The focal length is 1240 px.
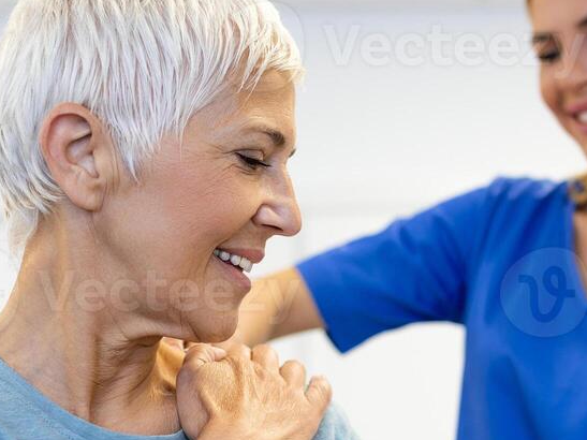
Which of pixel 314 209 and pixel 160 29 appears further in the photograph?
pixel 314 209

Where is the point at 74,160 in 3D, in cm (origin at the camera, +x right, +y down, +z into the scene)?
(-17, -5, 97)

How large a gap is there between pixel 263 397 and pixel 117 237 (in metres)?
0.17

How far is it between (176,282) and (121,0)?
8.6 inches

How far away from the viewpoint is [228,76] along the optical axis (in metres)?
0.96

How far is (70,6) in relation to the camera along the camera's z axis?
97 cm

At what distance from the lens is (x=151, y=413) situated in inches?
40.2

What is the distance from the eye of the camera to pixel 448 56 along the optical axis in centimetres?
317

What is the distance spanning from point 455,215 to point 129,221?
0.65 metres

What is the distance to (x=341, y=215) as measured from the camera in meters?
3.00

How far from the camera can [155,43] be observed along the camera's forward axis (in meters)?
0.95

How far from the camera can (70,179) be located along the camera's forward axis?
969 mm

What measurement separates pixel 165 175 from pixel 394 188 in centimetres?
209

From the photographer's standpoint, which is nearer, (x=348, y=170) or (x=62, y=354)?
(x=62, y=354)

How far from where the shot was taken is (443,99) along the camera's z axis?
10.3 feet

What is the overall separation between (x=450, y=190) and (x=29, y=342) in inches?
85.0

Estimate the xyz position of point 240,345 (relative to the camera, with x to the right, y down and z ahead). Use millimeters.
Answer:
(-48, 114, 1125)

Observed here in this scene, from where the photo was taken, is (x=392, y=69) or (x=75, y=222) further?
(x=392, y=69)

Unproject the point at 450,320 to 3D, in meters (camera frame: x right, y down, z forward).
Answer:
(0.21, 0.13, 1.62)

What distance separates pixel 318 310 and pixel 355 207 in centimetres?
148

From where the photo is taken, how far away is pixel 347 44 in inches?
126
